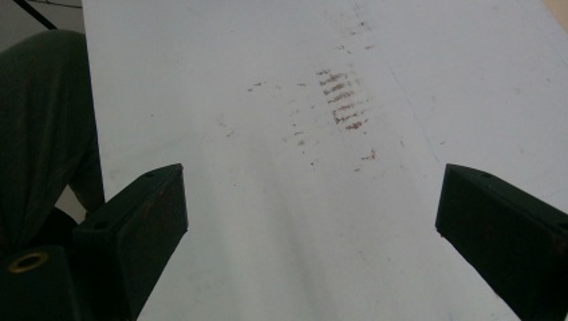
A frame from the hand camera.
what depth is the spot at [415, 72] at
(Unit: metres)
0.300 m

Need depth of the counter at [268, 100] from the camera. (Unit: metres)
0.289 m

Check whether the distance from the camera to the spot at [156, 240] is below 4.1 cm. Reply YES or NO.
NO

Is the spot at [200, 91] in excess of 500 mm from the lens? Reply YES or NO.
NO

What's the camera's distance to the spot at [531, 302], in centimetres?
6.5 cm

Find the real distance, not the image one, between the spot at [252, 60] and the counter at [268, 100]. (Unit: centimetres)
5.1 cm

